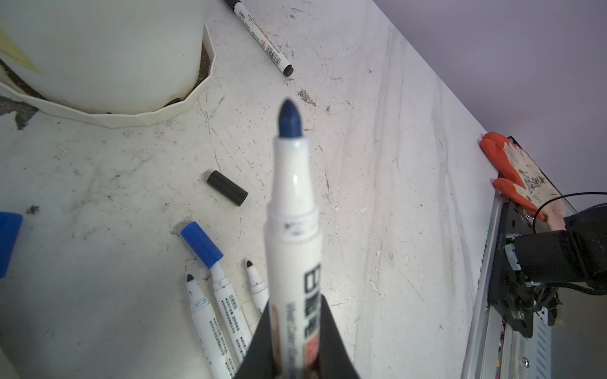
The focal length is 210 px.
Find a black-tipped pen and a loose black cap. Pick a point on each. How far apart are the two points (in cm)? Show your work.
Black-tipped pen: at (262, 39), depth ≈ 26.1 cm
Loose black cap: at (227, 188), depth ≈ 18.1 cm
Difference across the image ≈ 17.1 cm
Depth difference = 26.1 - 18.1 = 8.0 cm
Total distance = √(difference across the image² + depth difference²) = √(17.1² + 8.0²) = 18.9 cm
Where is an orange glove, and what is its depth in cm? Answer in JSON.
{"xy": [512, 170], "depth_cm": 39.6}
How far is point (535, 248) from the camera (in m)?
0.294
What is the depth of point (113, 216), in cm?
15.3
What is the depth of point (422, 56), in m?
0.494
